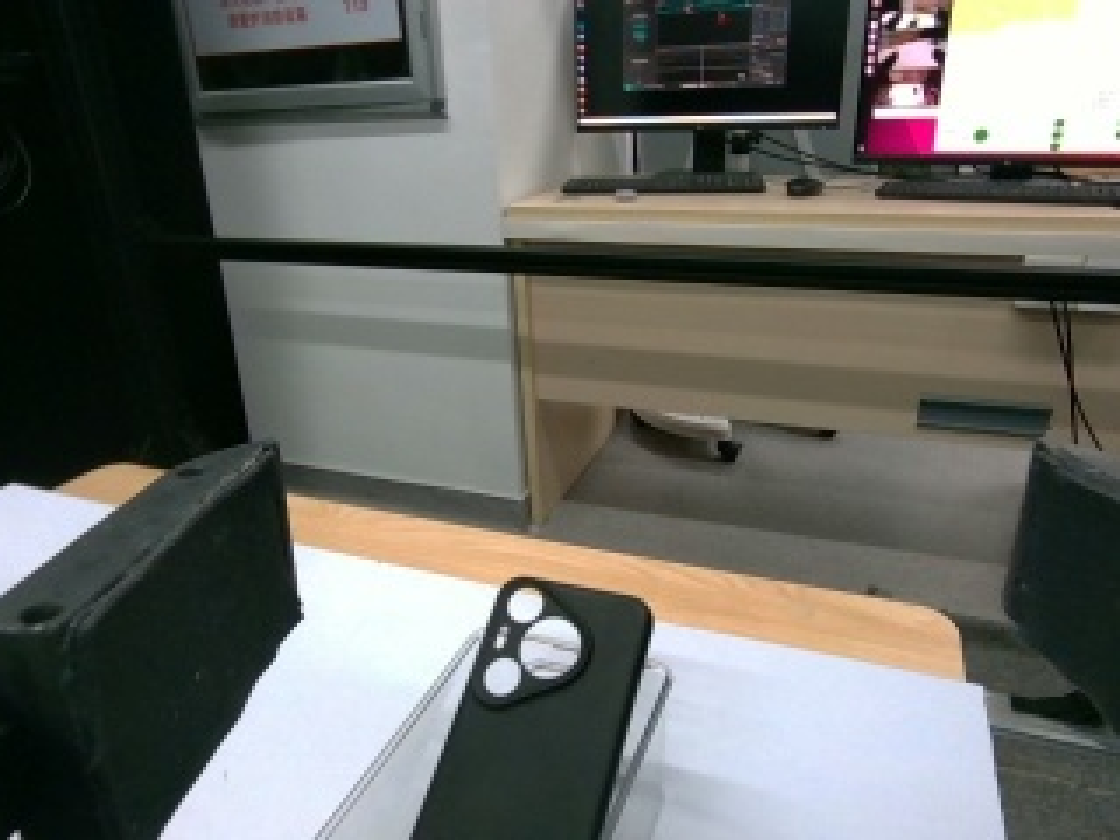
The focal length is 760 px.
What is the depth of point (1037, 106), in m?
1.441
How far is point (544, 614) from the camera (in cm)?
35.8
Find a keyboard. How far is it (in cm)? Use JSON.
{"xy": [666, 183], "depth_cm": 164.9}
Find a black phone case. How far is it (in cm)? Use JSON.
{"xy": [533, 750], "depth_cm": 32.1}
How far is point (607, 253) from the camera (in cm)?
117.9
